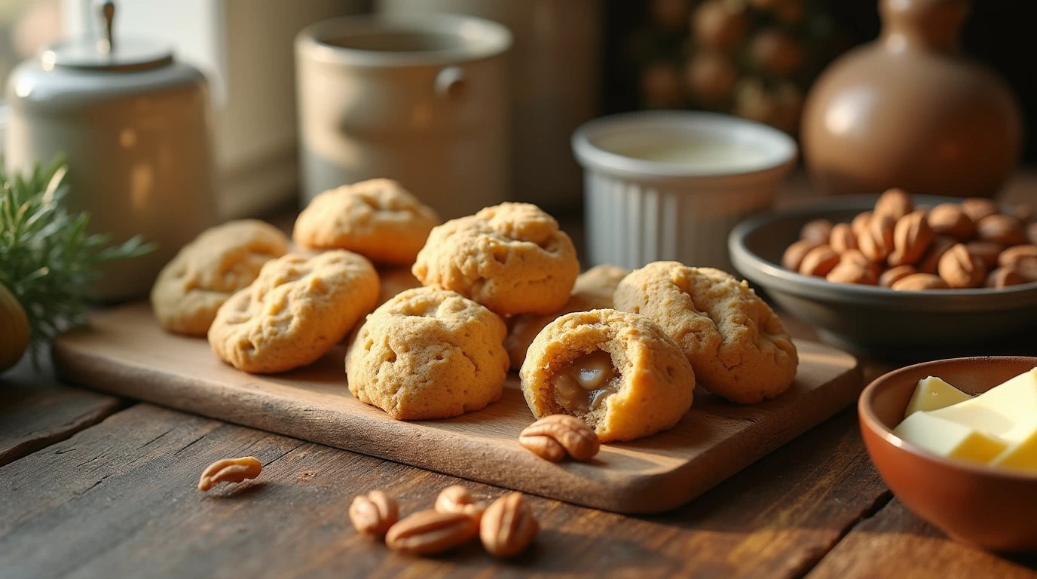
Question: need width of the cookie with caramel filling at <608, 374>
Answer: The estimated width of the cookie with caramel filling at <608, 374> is 5.1 cm.

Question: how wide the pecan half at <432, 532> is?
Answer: The true width of the pecan half at <432, 532> is 1.2 cm.

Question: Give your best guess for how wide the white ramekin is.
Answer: Edge to edge, the white ramekin spans 8.4 cm.

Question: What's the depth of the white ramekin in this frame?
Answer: The camera is separated from the white ramekin by 68.6 cm.

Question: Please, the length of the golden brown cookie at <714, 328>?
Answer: The estimate for the length of the golden brown cookie at <714, 328> is 6.0 cm.

